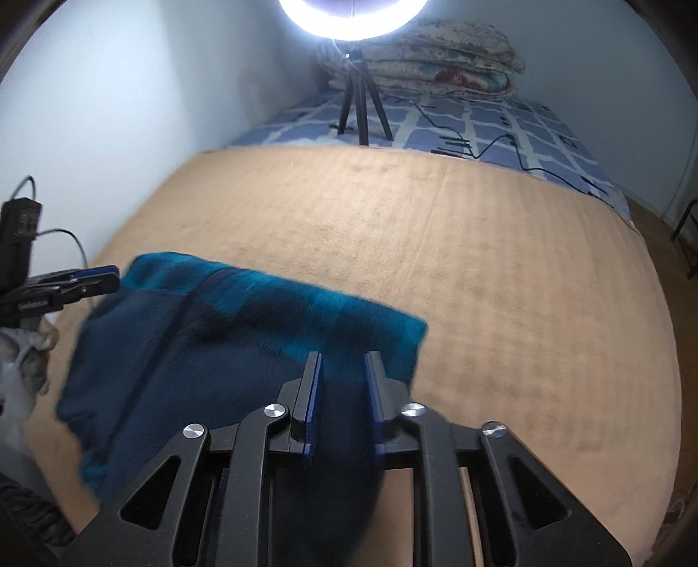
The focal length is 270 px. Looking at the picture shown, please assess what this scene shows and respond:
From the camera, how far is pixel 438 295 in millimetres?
234

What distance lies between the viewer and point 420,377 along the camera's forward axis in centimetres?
19.1

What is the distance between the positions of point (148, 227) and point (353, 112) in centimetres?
57.3

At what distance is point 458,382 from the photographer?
0.603 ft

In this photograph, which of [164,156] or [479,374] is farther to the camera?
[164,156]

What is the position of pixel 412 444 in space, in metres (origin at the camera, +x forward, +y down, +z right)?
(0.067, 0.045, 0.021)

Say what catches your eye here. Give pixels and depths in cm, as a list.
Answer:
- blue checked sheet (480, 127): 51.4 cm

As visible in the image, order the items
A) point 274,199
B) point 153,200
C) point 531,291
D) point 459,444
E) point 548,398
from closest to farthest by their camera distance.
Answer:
point 459,444 < point 548,398 < point 531,291 < point 274,199 < point 153,200

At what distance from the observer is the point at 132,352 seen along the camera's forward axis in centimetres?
15.0

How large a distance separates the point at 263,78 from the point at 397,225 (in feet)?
2.39

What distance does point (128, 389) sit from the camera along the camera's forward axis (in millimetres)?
130

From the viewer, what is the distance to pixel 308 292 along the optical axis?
0.17 m

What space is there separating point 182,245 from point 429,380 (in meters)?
0.35

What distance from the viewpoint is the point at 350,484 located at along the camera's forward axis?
0.09 meters

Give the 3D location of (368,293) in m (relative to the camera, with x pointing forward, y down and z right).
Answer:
(0.244, 0.003, 0.025)

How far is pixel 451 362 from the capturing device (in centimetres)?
19.4

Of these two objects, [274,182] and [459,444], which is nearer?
[459,444]

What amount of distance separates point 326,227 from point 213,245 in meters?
0.15
